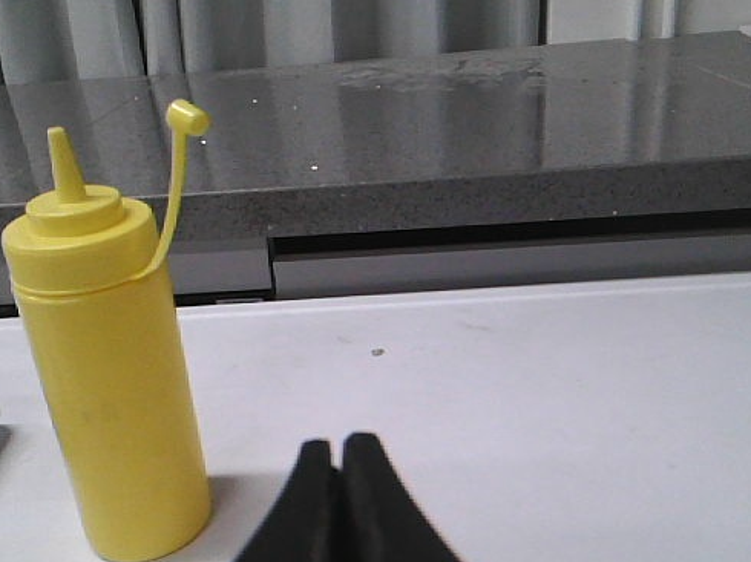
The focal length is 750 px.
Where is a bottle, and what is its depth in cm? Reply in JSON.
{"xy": [114, 383], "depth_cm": 31.9}
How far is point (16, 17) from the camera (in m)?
1.119
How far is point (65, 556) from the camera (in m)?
0.370
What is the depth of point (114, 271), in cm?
30.0
